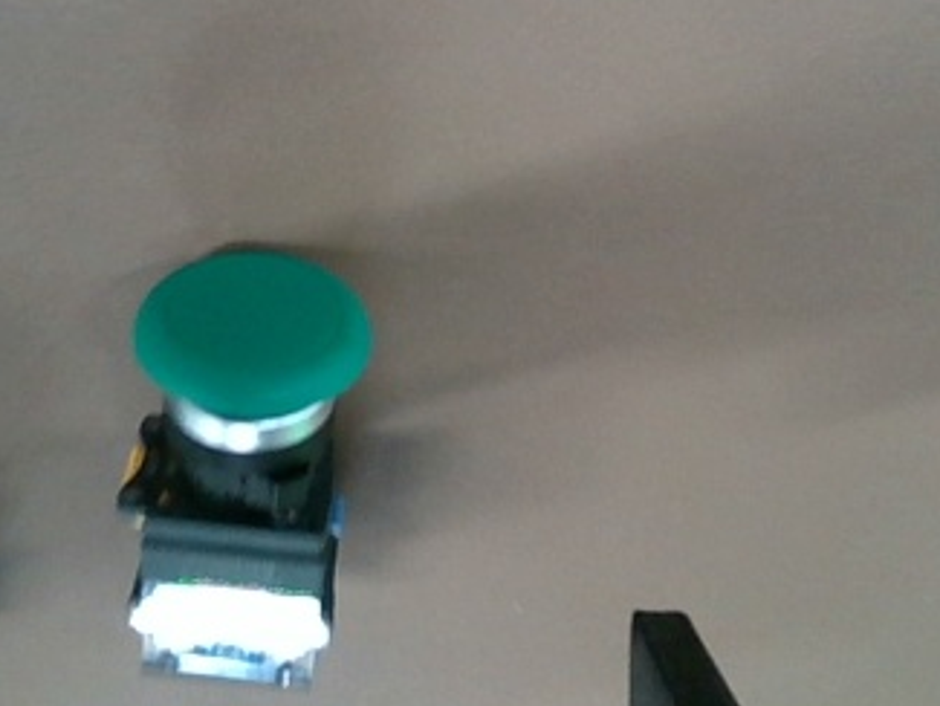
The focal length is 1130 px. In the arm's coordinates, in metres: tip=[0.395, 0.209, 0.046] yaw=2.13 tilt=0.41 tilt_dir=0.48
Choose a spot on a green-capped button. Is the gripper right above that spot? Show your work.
Green-capped button: at (247, 334)
Going straight down, the gripper lands at: (321, 494)
Gap right in the image ≈ -0.011 m
Gap up in the image ≈ 0.032 m
Image right, in the arm's axes = (cos(yaw), sin(yaw)) = (cos(2.13), sin(2.13)) = (-0.531, 0.848)
Image up, in the arm's axes = (-sin(yaw), cos(yaw)) = (-0.848, -0.531)
Move = gap right * image right + gap up * image up = -0.011 * (-0.531, 0.848) + 0.032 * (-0.848, -0.531) = (-0.021, -0.026) m
New position = tip + move = (0.395, 0.209) + (-0.021, -0.026) = (0.374, 0.183) m
Distance to move = sqrt((-0.021)^2 + (-0.026)^2) = 0.033 m
Lined up (within 0.02 m)? 0.033 >= 0.02, so no
